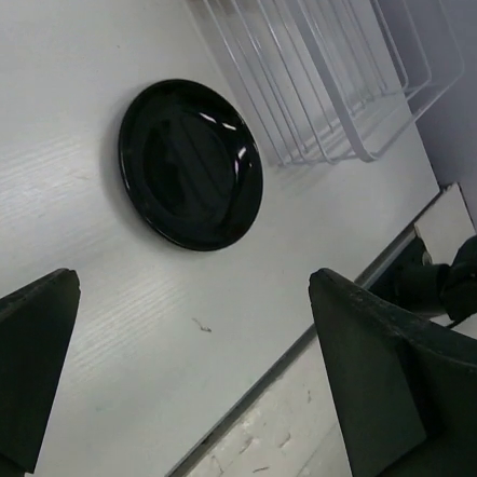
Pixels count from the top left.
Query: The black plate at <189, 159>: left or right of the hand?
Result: left
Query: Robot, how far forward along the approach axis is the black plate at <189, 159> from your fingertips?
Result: 19.4 centimetres
